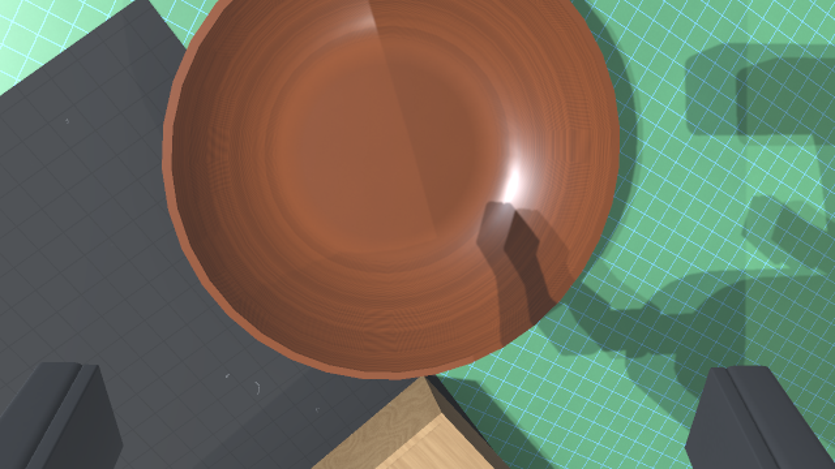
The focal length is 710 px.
Input: Distance, please: fingertips to the bowl at (390, 173). Answer in cm.
Output: 18.5 cm
Input: From fingertips to the point at (278, 454), what's the distance, in cm?
Output: 22.3 cm
Input: how far left-right is the point at (64, 176) relative to the hand
Answer in cm.
Output: 12.8 cm left
Input: How far forward until the jaws are level with the point at (64, 176), in cm?
Output: 15.8 cm
Input: How much reach is still needed along the approach axis to get level with the point at (548, 259), in cm?
Output: 15.7 cm
Input: What's the lateral misalignment of the point at (548, 259) relative to the jaws, in cm?
Output: 5.5 cm right
